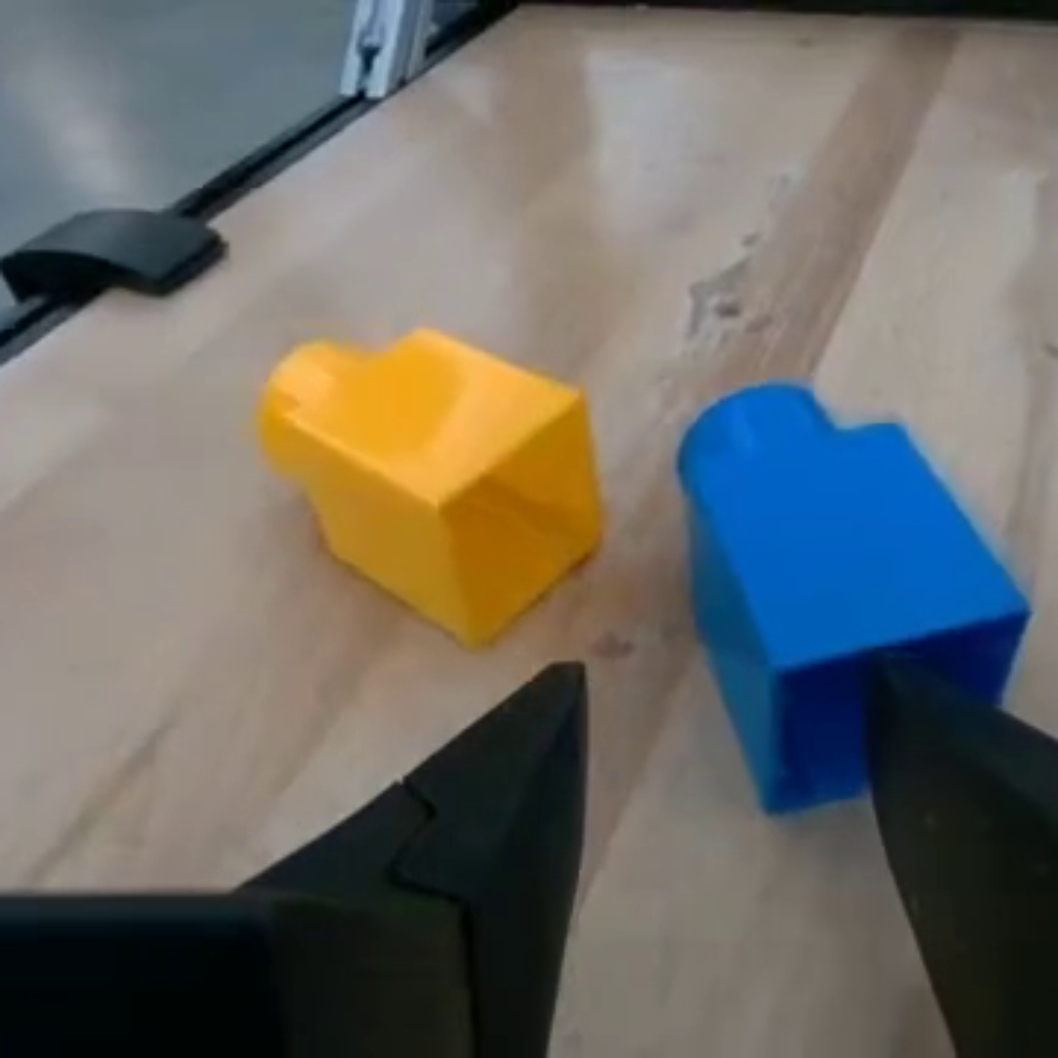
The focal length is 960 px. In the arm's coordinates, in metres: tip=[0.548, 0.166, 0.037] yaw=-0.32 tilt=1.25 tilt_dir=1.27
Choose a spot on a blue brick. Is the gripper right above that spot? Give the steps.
Blue brick: at (841, 603)
Going straight down, the gripper lands at: (726, 826)
Gap right in the image ≈ 0.015 m
Gap up in the image ≈ 0.007 m
Image right, in the arm's axes = (cos(yaw), sin(yaw)) = (cos(-0.32), sin(-0.32)) = (0.949, -0.315)
Image up, in the arm's axes = (-sin(yaw), cos(yaw)) = (0.315, 0.949)
Move = gap right × image right + gap up × image up = 0.015 × (0.949, -0.315) + 0.007 × (0.315, 0.949) = (0.016, 0.002) m
Target = tip + move = (0.548, 0.166) + (0.016, 0.002) = (0.564, 0.168) m
Distance to move = √(0.016² + 0.002²) = 0.016 m
Lined up (within 0.02 m)? 0.016 < 0.02, so yes
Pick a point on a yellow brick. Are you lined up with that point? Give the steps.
Yellow brick: at (436, 477)
Going straight down, the gripper lands at: (726, 826)
Gap right in the image ≈ -0.037 m
Gap up in the image ≈ 0.036 m
Image right, in the arm's axes = (cos(yaw), sin(yaw)) = (cos(-0.32), sin(-0.32)) = (0.949, -0.315)
Image up, in the arm's axes = (-sin(yaw), cos(yaw)) = (0.315, 0.949)
Move = gap right × image right + gap up × image up = -0.037 × (0.949, -0.315) + 0.036 × (0.315, 0.949) = (-0.024, 0.046) m
Target = tip + move = (0.548, 0.166) + (-0.024, 0.046) = (0.524, 0.212) m
Distance to move = √((-0.024)² + 0.046²) = 0.052 m
Lined up (within 0.02 m)? 0.052 ≥ 0.02, so no
